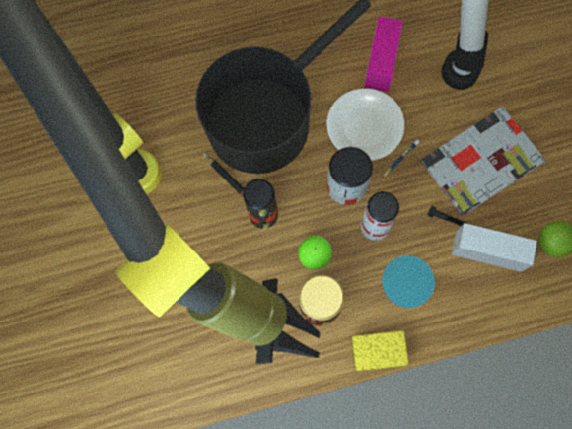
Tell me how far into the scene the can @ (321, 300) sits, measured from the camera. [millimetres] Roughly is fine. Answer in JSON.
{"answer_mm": 1013}
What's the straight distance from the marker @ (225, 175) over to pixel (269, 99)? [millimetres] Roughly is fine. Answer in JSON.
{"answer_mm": 176}
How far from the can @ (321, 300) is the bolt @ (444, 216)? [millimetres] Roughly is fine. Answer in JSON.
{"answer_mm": 295}
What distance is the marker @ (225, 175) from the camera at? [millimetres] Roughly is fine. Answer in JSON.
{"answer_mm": 1176}
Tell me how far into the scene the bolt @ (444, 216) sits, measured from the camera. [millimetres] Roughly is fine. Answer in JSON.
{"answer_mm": 1141}
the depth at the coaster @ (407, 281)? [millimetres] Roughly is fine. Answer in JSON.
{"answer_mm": 1122}
